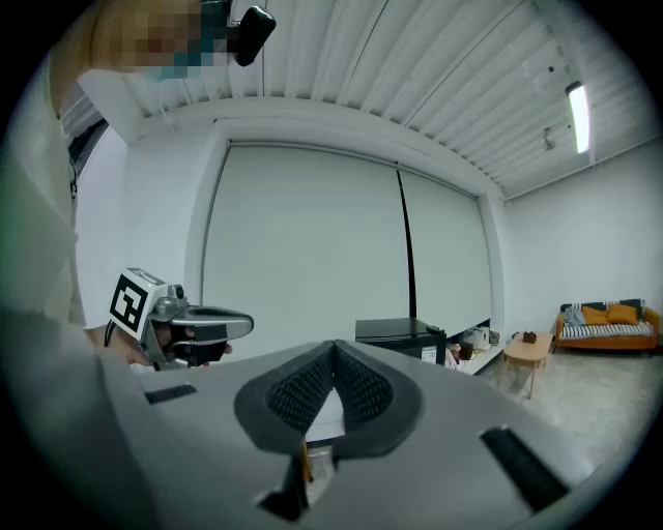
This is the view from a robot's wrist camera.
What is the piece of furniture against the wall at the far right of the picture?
It is an orange sofa with cushions on it.
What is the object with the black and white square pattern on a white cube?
A hand-held gripper with a marker cube
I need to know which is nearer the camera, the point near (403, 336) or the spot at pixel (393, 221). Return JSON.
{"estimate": "point near (403, 336)"}
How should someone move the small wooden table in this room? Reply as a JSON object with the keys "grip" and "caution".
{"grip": "Hold the tabletop by its edges with both hands and lift it level", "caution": "Take off anything resting on top first"}
